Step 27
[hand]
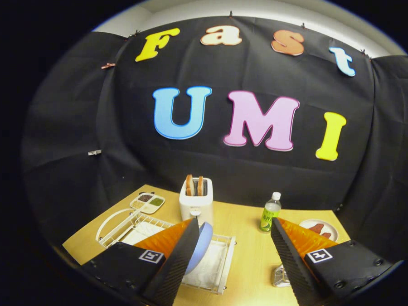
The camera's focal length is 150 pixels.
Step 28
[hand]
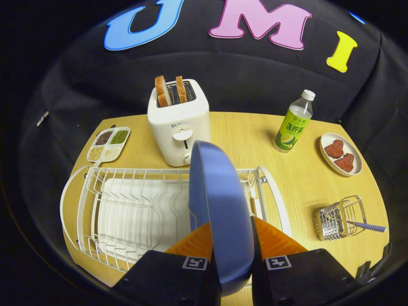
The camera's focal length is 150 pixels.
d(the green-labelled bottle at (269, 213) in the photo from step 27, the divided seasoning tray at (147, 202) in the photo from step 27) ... 56 centimetres
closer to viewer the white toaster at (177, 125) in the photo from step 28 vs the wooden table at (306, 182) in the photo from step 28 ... the white toaster
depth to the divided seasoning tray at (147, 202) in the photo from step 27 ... 67 centimetres
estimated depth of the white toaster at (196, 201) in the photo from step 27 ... 48 centimetres
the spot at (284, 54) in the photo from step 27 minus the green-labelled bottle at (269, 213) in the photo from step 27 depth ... 10 centimetres
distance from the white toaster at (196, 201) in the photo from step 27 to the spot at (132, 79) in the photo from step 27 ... 90 centimetres
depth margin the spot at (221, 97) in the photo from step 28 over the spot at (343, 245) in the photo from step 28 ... 38 centimetres
